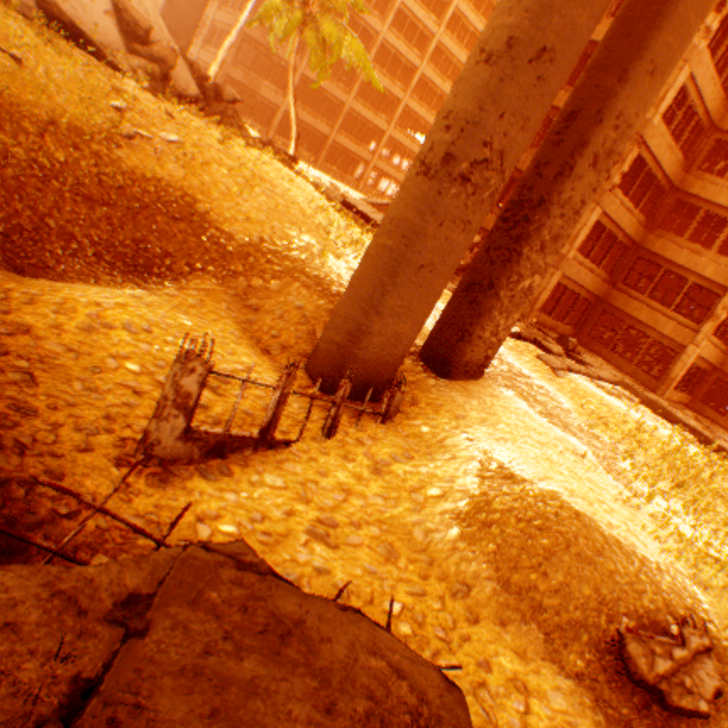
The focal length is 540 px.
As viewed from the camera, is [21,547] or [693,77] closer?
[21,547]

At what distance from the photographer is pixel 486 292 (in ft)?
37.7

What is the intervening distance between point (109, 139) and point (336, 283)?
219 inches

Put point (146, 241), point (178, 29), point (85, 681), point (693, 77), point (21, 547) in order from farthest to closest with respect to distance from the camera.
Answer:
1. point (178, 29)
2. point (693, 77)
3. point (146, 241)
4. point (21, 547)
5. point (85, 681)

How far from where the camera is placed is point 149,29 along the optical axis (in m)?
17.1

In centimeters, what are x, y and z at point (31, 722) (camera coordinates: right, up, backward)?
(-145, -159, -263)

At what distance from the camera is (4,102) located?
10.7m

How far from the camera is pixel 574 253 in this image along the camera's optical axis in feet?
71.7

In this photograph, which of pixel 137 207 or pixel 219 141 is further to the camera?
pixel 219 141

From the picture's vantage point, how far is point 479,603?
21.4 ft

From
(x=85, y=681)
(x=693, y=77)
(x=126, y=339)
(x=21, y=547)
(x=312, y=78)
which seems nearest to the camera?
(x=85, y=681)

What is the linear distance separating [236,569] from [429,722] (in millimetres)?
1876

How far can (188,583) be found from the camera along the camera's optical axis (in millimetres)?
4086

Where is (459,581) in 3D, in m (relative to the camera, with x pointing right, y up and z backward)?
(1.24, -2.73, -6.74)

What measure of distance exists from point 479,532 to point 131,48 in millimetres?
16555

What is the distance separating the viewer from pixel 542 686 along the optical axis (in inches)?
224

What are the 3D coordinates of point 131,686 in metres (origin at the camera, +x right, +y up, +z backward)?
(-1.20, -1.70, -3.05)

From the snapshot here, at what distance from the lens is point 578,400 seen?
14547 mm

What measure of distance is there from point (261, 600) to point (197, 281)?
28.5 feet

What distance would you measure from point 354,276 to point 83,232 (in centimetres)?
517

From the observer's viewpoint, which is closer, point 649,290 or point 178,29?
point 649,290

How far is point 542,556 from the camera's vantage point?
275 inches

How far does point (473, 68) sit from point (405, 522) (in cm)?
732
